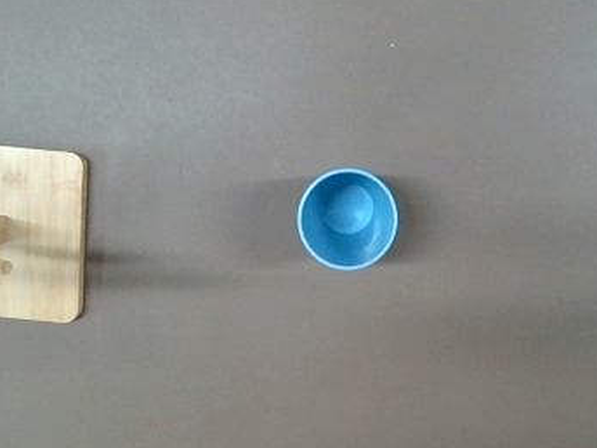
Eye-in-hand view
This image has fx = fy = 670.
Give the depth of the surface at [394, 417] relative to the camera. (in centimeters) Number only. 64.3
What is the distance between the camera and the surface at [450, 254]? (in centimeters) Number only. 62.3
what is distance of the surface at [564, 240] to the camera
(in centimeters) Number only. 61.4
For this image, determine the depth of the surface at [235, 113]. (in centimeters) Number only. 62.4
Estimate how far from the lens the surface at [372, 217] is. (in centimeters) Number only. 61.9
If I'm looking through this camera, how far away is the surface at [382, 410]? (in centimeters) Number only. 64.3
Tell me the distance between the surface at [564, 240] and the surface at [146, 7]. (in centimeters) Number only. 43.8
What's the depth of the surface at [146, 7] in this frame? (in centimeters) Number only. 62.0
